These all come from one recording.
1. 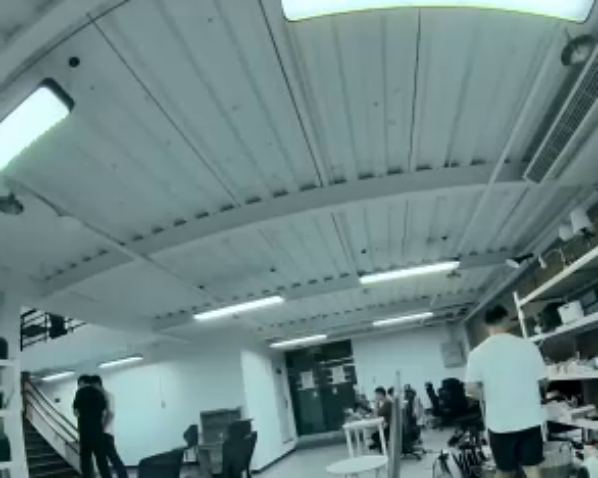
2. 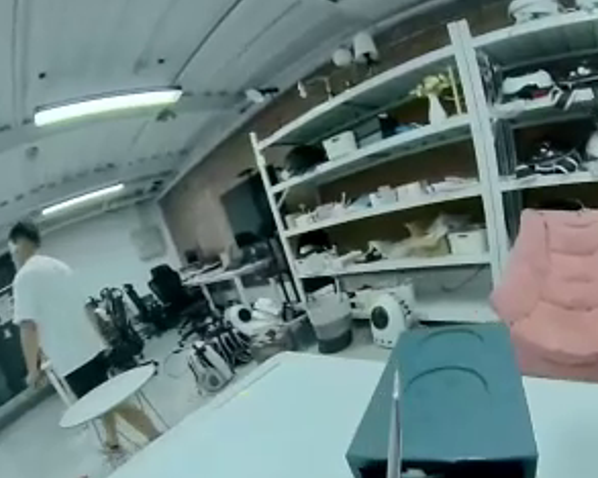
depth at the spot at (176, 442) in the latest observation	45 centimeters
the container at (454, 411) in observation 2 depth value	21 centimeters
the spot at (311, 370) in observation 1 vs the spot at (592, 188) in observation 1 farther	The spot at (311, 370) in observation 1
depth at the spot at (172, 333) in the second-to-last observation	534 centimeters
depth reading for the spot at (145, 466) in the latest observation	40 centimeters
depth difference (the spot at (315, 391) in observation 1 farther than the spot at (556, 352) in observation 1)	289 centimeters
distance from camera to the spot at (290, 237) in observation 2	330 centimeters
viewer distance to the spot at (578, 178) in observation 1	204 centimeters
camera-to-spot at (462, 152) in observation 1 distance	241 centimeters
